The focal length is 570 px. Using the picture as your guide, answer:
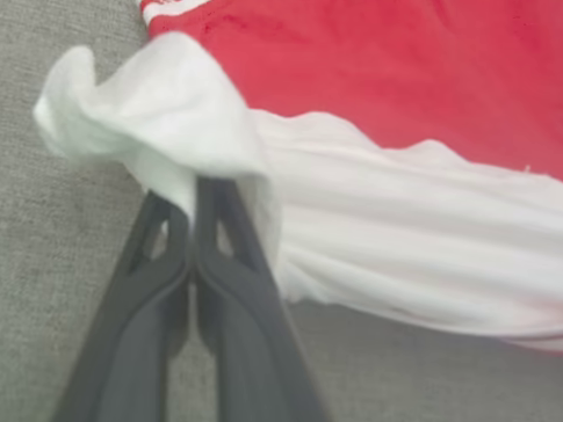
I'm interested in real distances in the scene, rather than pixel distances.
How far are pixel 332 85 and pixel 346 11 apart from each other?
0.148 feet

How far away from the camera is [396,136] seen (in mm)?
208

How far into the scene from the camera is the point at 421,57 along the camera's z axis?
0.775ft

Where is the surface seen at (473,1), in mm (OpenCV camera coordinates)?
(92, -102, 277)

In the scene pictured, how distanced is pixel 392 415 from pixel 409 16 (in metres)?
0.156

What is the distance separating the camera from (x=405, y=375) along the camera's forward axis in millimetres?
186

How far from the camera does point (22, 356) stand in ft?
0.451

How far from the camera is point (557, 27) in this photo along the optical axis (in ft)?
0.967

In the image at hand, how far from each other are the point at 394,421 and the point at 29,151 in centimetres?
13.1

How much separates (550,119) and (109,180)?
0.200m

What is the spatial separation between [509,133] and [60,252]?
181 mm

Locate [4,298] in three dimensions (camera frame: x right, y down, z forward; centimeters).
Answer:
(-7.0, 2.2, 13.9)

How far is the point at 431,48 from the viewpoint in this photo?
0.785ft

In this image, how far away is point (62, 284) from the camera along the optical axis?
14.7 cm

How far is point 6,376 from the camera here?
0.441 feet

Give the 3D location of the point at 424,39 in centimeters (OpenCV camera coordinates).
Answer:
(5.9, -7.2, 23.9)

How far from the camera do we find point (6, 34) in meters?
0.167
